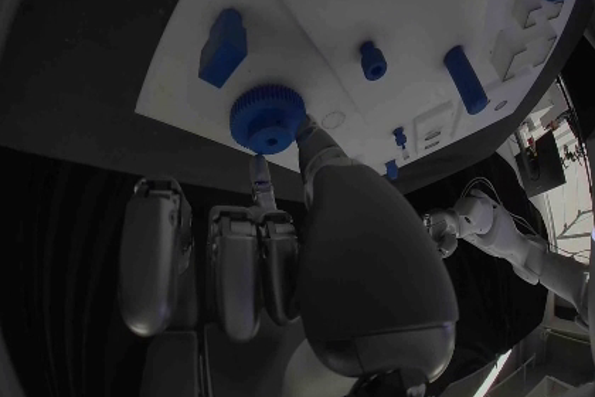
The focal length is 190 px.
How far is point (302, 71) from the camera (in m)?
0.116
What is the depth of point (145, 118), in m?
0.114
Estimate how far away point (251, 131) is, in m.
0.131
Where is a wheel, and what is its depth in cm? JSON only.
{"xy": [268, 116], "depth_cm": 12.7}
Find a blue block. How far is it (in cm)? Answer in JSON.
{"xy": [223, 44], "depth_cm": 6.3}
